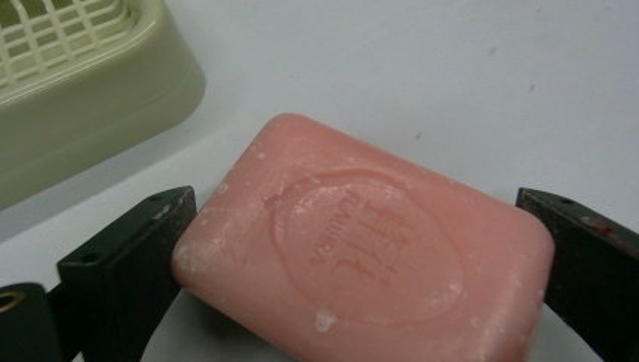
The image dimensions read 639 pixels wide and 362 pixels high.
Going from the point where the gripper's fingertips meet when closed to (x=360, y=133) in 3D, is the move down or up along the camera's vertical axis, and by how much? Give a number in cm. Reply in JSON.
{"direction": "up", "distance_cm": 2.5}

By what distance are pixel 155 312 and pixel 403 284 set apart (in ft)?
0.171

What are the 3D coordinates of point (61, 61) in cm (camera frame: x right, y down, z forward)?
(-9.1, -4.2, 11.4)

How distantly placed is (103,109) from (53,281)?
0.175ft

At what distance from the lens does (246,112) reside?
12.2 cm

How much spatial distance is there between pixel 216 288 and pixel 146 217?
22mm

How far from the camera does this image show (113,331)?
0.058 metres

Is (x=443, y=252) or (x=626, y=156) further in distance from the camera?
(x=626, y=156)

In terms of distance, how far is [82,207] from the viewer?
107 mm

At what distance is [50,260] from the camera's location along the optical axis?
0.099 m

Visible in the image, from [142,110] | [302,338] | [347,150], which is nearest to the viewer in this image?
[302,338]

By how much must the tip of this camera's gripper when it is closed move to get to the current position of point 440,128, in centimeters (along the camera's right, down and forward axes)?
(3.4, -2.6, 0.4)

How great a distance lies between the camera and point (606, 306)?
0.064 metres

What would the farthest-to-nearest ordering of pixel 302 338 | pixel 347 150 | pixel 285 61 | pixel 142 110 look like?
pixel 285 61
pixel 142 110
pixel 347 150
pixel 302 338

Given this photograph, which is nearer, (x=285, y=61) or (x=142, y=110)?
(x=142, y=110)

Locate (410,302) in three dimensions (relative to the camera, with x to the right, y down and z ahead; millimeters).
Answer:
(17, 22, 61)

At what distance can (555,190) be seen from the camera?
0.106 m

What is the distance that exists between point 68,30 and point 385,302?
14.4 cm

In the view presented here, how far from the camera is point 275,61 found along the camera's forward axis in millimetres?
134

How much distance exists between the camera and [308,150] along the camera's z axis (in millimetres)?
79

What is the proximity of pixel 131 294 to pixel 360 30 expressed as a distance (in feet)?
0.423

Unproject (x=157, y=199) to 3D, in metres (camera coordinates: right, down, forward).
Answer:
(-0.040, 0.005, 0.080)

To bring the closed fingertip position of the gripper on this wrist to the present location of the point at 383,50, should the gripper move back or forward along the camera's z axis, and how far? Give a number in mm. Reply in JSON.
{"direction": "forward", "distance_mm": 22}

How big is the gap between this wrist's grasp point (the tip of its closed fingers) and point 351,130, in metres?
0.026

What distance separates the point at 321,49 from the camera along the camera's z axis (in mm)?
136

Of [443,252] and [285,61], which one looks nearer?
[443,252]

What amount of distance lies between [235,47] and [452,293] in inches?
4.92
